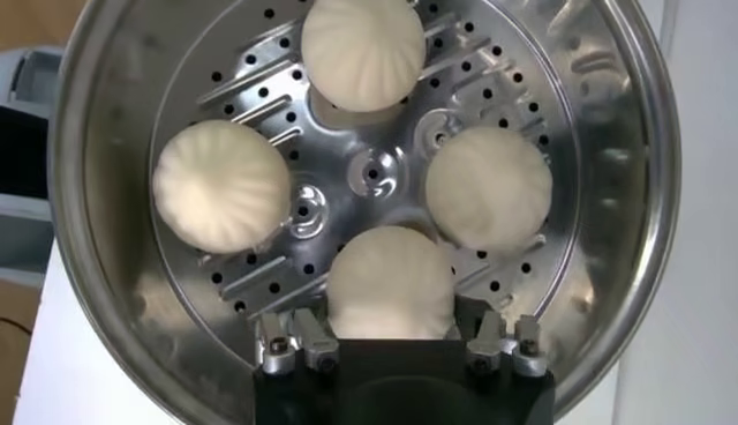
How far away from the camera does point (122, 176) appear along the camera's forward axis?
0.681 ft

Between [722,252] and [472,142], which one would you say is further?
[722,252]

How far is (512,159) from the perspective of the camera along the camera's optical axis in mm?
208

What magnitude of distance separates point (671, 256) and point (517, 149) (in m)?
0.27

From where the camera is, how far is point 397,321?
0.698 ft

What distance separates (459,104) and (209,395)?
0.729 ft

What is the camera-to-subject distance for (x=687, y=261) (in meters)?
0.35

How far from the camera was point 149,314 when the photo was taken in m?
0.19

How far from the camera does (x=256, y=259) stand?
0.794 ft

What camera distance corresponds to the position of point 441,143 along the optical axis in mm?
249

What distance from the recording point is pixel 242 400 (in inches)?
7.93

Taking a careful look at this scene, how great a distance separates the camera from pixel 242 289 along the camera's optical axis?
0.24m

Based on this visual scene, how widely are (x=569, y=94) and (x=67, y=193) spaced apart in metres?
0.28

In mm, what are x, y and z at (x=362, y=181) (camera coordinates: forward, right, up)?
(246, -7, 21)

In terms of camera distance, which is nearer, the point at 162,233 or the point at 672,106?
the point at 672,106

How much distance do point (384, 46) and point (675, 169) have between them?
16.0cm

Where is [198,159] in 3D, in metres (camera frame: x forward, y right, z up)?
(0.196, -0.091, 0.028)

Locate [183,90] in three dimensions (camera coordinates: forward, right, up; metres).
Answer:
(0.239, -0.121, 0.078)

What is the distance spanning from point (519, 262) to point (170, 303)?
219 mm

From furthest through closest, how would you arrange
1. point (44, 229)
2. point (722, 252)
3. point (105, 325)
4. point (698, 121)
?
point (44, 229) → point (698, 121) → point (722, 252) → point (105, 325)

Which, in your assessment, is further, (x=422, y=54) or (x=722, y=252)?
(x=722, y=252)

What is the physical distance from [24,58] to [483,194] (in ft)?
3.81

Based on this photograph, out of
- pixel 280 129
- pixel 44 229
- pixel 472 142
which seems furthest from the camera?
pixel 44 229
